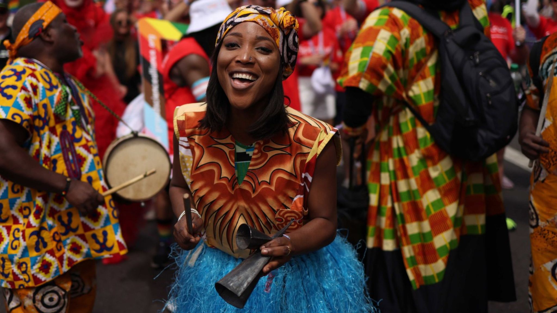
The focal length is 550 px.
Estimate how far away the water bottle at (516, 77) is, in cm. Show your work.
Edges: (514, 63), (519, 92)
Real size ≈ 29.8 cm
Size in the image = √((519 - 514)² + (92 - 63)²) = 29 px
Distance = focal length × real size / size in the image = 550 × 29.8 / 29 = 565.2 cm
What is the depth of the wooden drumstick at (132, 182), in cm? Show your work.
Edges: (102, 195), (155, 170)
Real size ≈ 34.6 cm
Size in the image = √((155 - 102)² + (195 - 170)²) = 59 px
Distance = focal length × real size / size in the image = 550 × 34.6 / 59 = 322.5 cm
